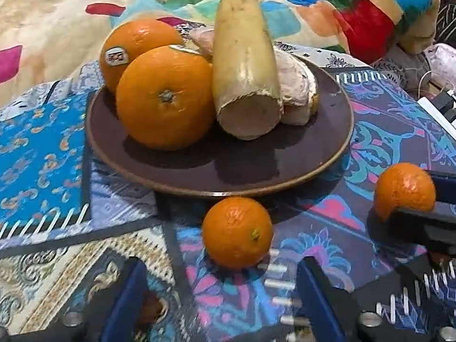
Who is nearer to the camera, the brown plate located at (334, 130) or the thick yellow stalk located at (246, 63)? The thick yellow stalk.
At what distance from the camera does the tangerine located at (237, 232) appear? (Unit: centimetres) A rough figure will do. 12 cm.
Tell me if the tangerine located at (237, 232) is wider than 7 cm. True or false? False.
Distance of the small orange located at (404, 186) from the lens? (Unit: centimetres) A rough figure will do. 13 cm.
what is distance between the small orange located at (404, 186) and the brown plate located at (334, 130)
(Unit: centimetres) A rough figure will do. 7 cm.
